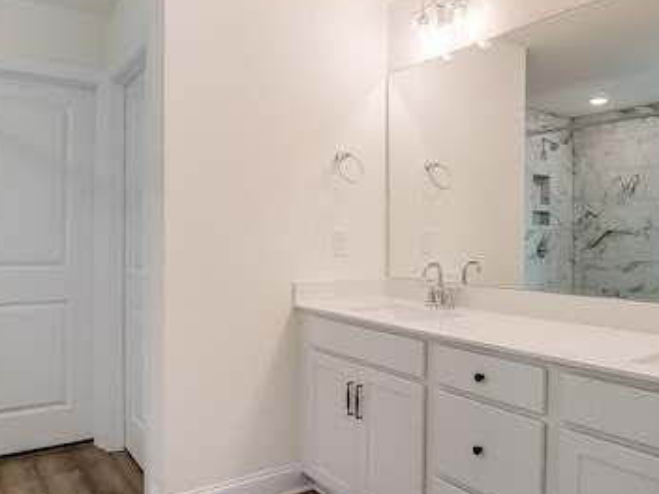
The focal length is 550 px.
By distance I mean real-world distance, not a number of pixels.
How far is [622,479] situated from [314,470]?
1.40m

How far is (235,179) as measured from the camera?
239 cm

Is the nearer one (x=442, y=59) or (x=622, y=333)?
(x=622, y=333)

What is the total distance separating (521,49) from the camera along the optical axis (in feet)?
7.36

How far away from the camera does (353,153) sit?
9.07 ft

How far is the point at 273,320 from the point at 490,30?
157 cm

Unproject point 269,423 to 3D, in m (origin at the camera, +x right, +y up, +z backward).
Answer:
(-0.28, -0.80, -2.53)

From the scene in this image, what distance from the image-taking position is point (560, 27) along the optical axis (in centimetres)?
209

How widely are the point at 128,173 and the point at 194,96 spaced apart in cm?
98

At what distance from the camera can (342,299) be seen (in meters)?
2.72

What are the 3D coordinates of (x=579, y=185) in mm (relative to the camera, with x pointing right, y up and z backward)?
(964, 243, -2151)

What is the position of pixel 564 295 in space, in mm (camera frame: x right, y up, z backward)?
(903, -185, -2159)

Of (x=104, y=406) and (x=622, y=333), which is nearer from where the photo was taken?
(x=622, y=333)

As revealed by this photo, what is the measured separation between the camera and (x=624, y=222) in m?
2.04

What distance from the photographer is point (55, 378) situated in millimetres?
3051

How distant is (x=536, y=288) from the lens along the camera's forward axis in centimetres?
225

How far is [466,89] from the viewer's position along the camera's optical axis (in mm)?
2510

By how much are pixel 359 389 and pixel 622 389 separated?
104 cm

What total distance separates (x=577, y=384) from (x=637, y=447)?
20 centimetres

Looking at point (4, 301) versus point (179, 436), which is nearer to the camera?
point (179, 436)

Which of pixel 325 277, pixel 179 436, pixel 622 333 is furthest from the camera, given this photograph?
pixel 325 277

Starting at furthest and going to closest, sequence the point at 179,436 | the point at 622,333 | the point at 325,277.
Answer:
the point at 325,277 > the point at 179,436 > the point at 622,333

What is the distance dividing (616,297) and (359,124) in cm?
142
